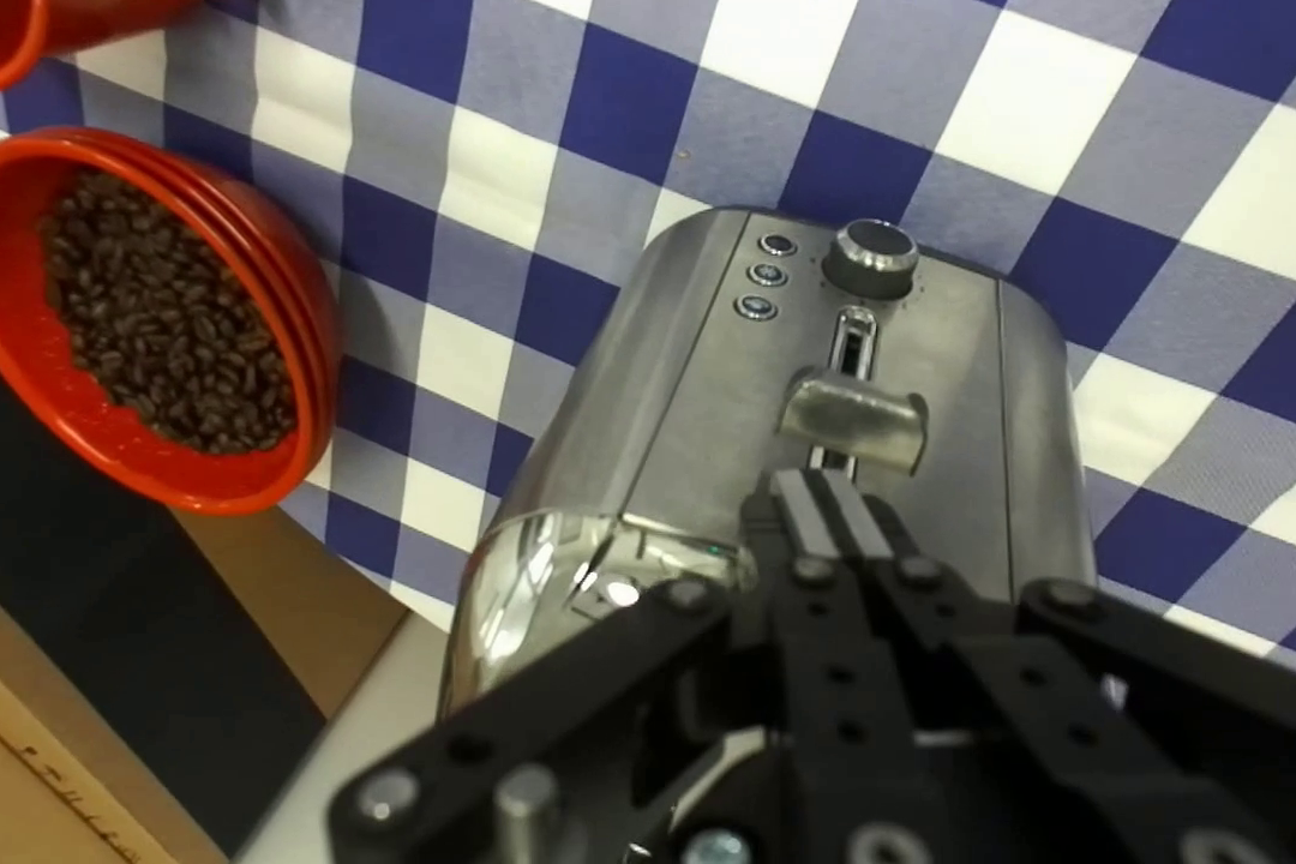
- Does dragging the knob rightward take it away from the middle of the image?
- Yes
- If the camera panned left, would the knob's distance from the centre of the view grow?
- Yes
